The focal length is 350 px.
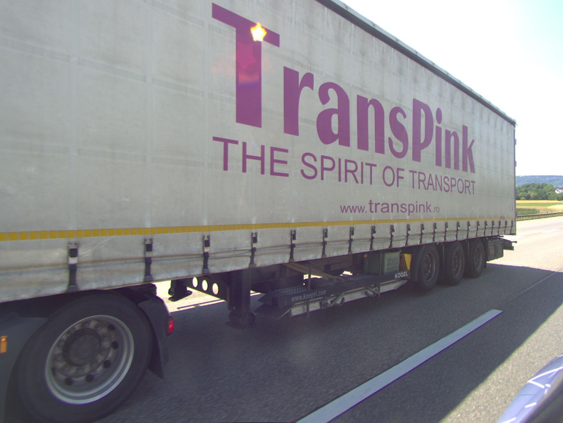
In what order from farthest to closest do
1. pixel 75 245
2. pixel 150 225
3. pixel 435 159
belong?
pixel 435 159 → pixel 150 225 → pixel 75 245

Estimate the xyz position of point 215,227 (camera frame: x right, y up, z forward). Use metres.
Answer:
(-0.59, -0.13, 3.03)

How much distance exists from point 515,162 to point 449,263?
200 inches

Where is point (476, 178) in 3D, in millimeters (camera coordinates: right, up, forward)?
(4227, 685, 7902)

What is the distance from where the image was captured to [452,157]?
7.06 metres

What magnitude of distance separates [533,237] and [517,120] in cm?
1256

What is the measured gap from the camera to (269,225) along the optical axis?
3531 millimetres

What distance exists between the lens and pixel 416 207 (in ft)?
19.4

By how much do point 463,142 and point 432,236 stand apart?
228cm

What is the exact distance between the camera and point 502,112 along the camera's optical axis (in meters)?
9.35

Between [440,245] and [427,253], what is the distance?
55cm

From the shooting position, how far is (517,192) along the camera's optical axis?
33.9 ft

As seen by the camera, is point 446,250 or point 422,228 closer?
point 422,228

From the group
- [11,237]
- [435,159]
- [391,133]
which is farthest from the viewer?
[435,159]

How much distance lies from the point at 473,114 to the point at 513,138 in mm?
3108

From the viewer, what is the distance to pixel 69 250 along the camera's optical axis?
7.48 feet

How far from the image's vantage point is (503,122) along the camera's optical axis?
9374 millimetres

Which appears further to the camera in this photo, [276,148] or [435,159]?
[435,159]

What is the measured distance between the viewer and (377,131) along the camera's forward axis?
201 inches

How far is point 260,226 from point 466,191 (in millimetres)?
5753

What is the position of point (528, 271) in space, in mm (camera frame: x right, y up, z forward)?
(6035, -1407, 9011)

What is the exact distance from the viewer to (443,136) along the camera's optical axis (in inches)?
264

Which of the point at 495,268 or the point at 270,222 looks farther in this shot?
the point at 495,268
